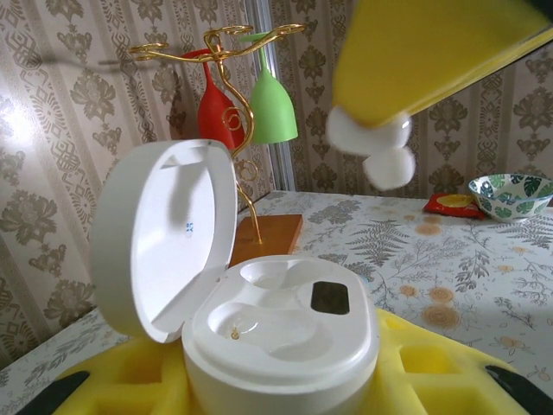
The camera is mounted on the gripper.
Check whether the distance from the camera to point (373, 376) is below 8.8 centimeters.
yep
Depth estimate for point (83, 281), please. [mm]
501 millimeters
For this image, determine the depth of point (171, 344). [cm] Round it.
7 centimeters
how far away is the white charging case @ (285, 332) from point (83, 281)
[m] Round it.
0.53 meters
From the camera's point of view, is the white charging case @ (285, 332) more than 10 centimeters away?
nope
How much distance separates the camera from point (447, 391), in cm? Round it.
6 centimeters
